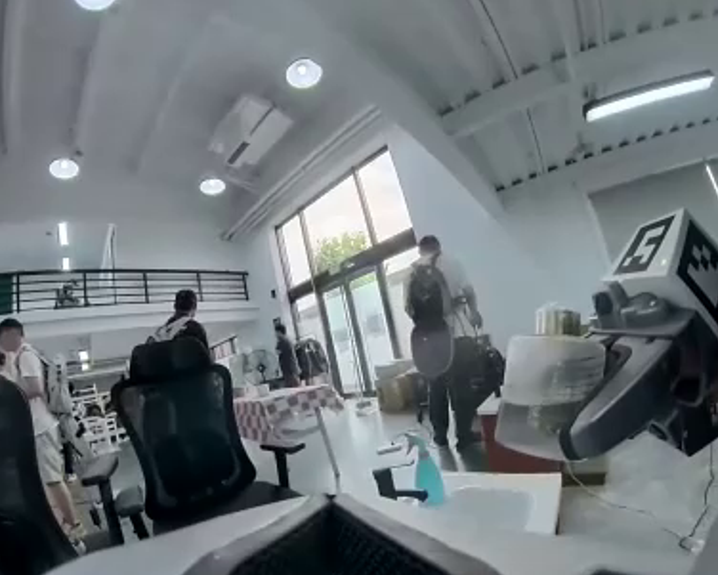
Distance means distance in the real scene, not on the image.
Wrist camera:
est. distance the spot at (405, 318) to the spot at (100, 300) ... 6.1m
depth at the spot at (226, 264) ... 6.9m
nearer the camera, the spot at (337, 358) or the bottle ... The bottle
